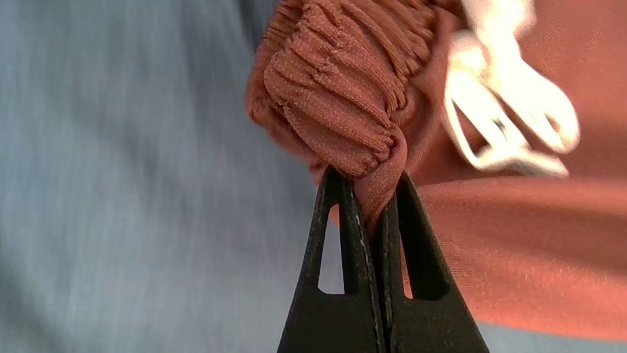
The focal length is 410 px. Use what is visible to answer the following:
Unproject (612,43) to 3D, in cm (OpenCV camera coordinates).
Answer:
(12.2, -5.4, 16.0)

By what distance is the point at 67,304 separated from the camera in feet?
0.421

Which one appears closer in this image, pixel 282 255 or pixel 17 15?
pixel 17 15

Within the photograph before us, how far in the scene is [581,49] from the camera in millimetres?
157

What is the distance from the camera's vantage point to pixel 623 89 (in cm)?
16.6

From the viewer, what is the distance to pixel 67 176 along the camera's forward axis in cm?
11.8

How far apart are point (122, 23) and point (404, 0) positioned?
8.0cm

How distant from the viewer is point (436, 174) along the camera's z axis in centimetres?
14.8

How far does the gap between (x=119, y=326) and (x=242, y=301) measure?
0.137 feet

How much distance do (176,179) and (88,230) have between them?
0.097 feet

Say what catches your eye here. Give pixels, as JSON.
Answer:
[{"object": "waistband", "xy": [333, 92]}]

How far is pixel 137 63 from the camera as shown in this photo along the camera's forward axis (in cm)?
11.8

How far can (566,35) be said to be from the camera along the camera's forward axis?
0.504 ft

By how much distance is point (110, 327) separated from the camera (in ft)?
0.445

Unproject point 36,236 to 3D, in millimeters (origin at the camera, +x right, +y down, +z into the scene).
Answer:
(-80, 17, 119)

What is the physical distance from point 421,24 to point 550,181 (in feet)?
0.294

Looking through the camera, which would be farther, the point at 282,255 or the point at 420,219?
the point at 282,255
